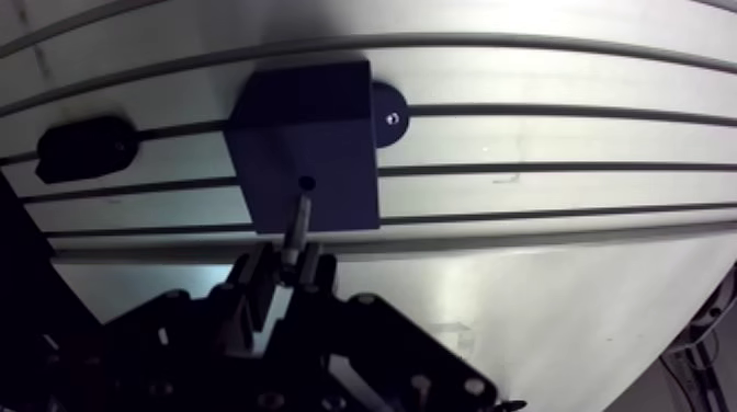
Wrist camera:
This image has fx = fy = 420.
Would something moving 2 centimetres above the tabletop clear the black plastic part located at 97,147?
Nope
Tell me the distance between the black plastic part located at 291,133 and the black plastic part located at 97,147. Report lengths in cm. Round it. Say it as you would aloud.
Eighteen centimetres
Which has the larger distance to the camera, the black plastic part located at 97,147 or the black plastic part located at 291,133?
The black plastic part located at 97,147
